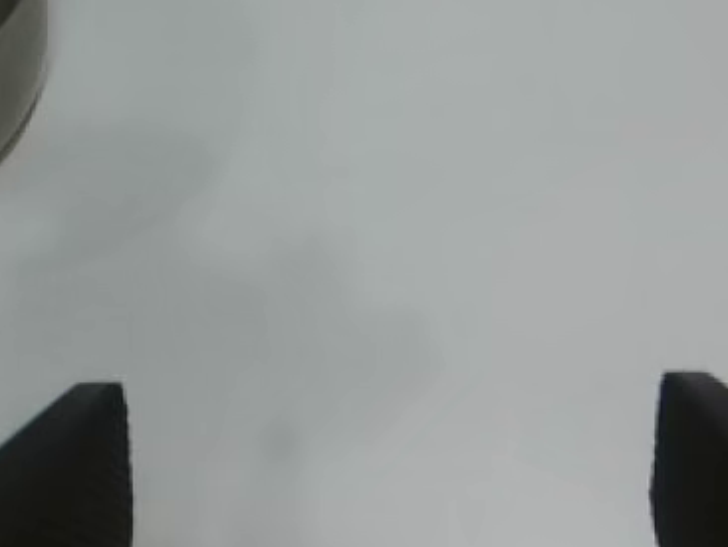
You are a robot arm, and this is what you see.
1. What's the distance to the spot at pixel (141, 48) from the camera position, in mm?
469
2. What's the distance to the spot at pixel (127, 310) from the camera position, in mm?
377
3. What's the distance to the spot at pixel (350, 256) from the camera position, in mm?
393
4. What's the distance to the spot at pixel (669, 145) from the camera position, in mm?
430
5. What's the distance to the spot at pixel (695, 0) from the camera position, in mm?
493
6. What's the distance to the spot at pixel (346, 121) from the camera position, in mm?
439
